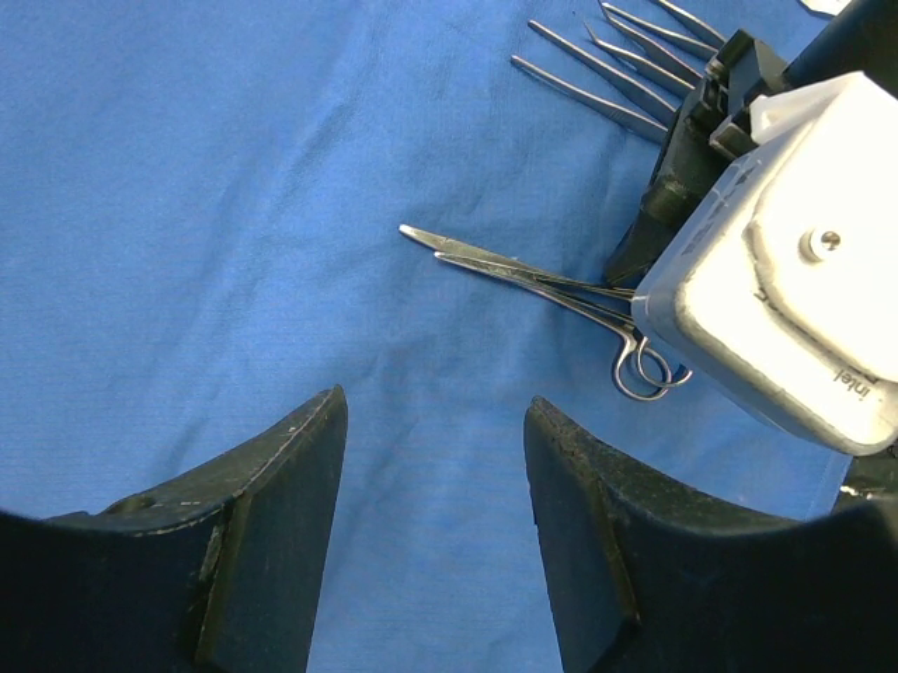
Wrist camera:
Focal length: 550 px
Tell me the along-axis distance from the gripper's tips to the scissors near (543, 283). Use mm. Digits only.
93
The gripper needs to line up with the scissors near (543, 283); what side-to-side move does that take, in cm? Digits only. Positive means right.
4.7
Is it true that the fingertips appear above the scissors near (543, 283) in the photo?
no
